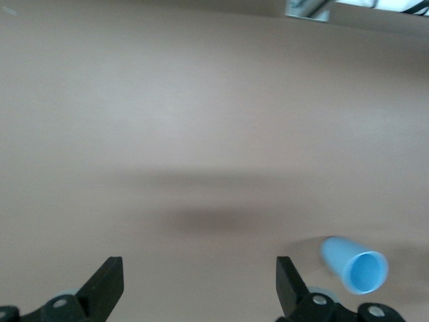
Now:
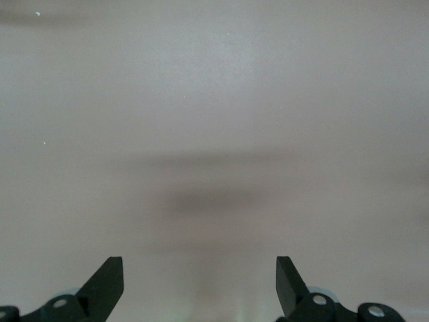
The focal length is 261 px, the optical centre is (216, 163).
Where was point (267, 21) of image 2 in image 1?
[80, 100]
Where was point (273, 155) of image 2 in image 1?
[92, 241]
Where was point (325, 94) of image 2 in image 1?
[149, 179]
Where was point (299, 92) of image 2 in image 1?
[120, 175]
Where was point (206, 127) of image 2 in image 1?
[9, 208]
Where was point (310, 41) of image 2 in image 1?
[129, 124]
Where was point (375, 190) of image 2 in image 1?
[211, 280]
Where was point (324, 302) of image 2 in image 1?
on the gripper
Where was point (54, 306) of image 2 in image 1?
on the gripper
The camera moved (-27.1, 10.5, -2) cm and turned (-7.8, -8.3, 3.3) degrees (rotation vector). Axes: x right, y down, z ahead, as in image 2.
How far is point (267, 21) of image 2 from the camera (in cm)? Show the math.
Match in image 1: (80, 100)
Lens distortion: small
With the camera's turn undone = (80, 100) rotated by (7.8, 8.3, -3.3) degrees = (116, 73)
Parallax in x = 116 - 267 = -151 px
Pixels from centre = 116 - 216 = -100 px
Depth = (focal length × move right - pixels from centre × move ahead) / parallax = (261 × (-27.1) - (-100) × (-2)) / (-151) = (-7073.1 - 200) / (-151) = -7273.1 / (-151) = 48.2 cm
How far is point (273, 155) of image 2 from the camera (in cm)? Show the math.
Match in image 1: (92, 241)
Lens distortion: small
With the camera's turn undone = (92, 241) rotated by (7.8, 8.3, -3.3) degrees = (142, 206)
Parallax in x = 142 - 273 = -131 px
Pixels from centre = 142 - 216 = -74 px
Depth = (focal length × move right - pixels from centre × move ahead) / parallax = (261 × (-27.1) - (-74) × (-2)) / (-131) = (-7073.1 - 148) / (-131) = -7221.1 / (-131) = 55.1 cm
